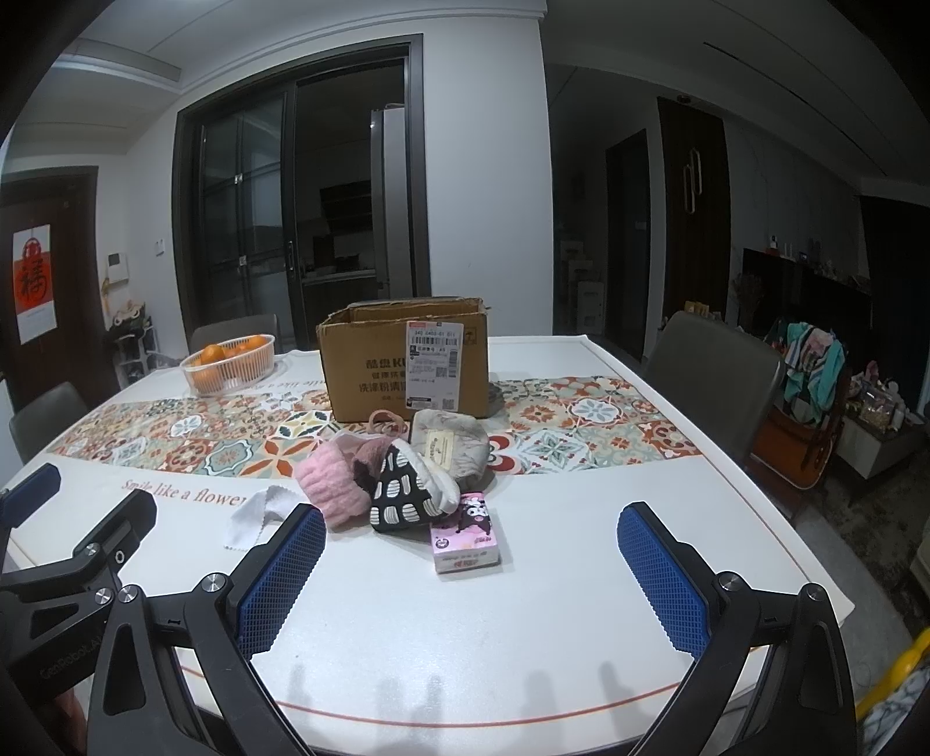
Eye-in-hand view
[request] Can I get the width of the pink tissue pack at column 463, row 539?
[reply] 5.0 centimeters.
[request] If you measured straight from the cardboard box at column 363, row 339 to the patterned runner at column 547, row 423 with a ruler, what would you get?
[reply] 27.7 centimeters.
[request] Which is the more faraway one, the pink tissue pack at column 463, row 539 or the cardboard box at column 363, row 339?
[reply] The cardboard box.
